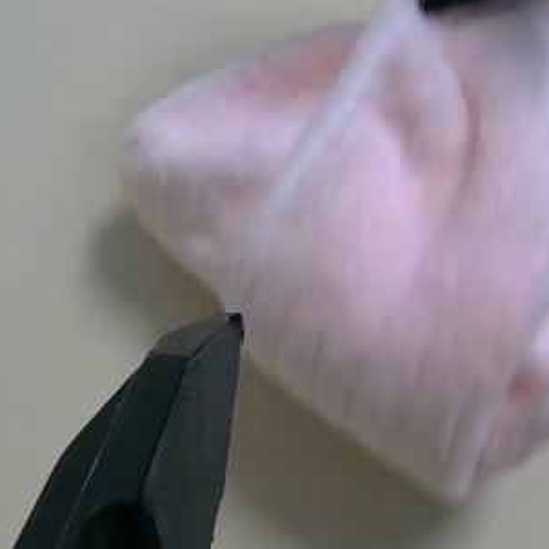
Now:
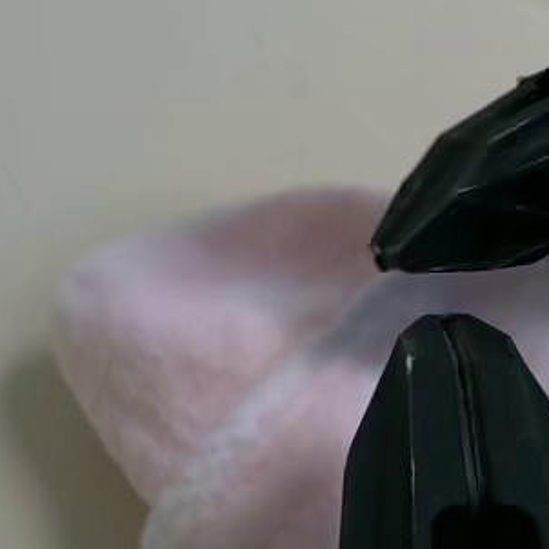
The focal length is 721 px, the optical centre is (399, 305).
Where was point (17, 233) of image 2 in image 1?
[103, 122]
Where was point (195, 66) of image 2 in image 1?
out of view
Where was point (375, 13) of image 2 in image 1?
out of view
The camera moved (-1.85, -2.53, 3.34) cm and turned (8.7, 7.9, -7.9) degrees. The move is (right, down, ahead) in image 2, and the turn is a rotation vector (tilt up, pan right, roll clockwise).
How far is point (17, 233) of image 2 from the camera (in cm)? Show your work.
Match in image 1: (103, 122)
Lens distortion: small
Without the rotation = (103, 122) rotated by (-8.7, -7.9, 7.9) degrees = (13, 180)
Disparity in y = 180 - 233 = -53 px
Pixels from centre = 180 - 305 = -125 px
Depth = (focal length * move down - pixels from centre * move ahead) / disparity = (721 * (-2.53) - (-125) * 3.34) / (-53) = (-1824.13 - (-417.5)) / (-53) = -1406.63 / (-53) = 26.5 cm
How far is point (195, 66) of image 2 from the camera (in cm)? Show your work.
Match in image 1: out of view, so can't triangulate
Depth by eye ≈ 32.0 cm
